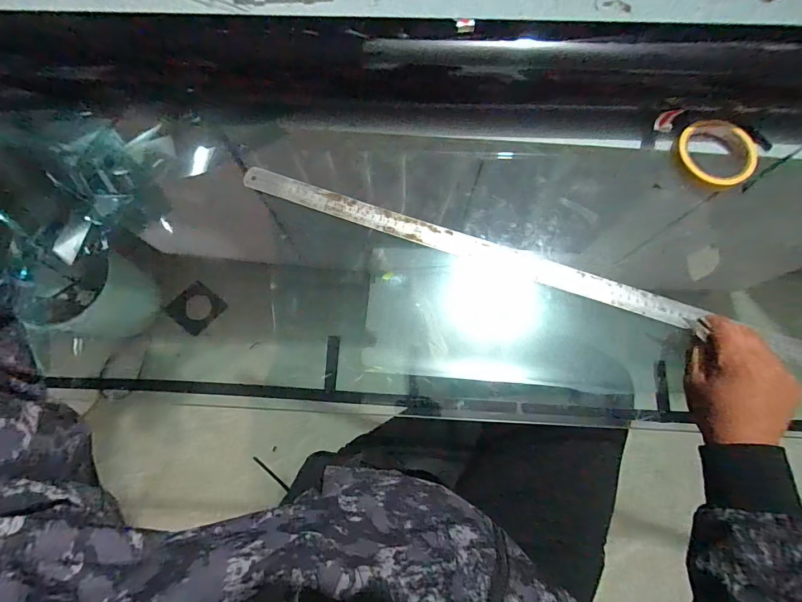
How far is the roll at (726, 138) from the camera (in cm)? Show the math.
Edges: (673, 154), (759, 154)
True size ≈ 10.8 cm
Size in pixels = 759 - 673 = 86 px
Focal length ≈ 400 px
Distance = focal length * true size / size in pixels = 400 * 10.8 / 86 = 50.2 cm
